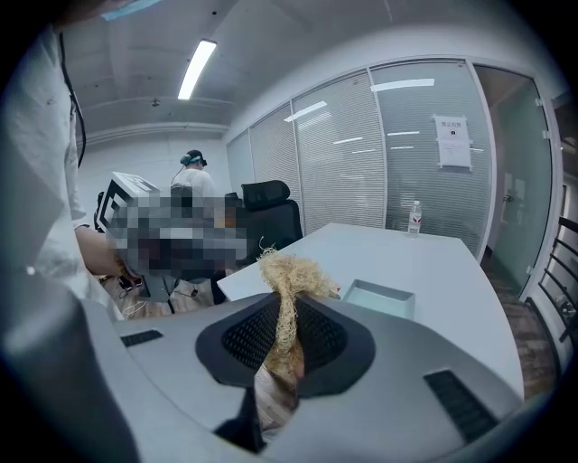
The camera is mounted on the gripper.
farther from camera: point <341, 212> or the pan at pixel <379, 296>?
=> point <341, 212>
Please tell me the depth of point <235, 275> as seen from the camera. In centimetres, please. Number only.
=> 52
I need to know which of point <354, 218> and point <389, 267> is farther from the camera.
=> point <354, 218>
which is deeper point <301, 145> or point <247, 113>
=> point <247, 113>
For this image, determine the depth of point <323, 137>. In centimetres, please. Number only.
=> 134
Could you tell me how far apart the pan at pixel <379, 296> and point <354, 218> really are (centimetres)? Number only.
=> 120
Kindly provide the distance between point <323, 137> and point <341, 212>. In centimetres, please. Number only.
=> 87
